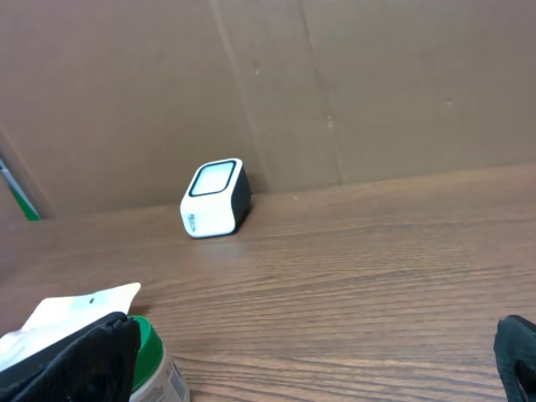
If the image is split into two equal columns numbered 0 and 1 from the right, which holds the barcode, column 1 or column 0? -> column 1
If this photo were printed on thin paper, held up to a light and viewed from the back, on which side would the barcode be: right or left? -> right
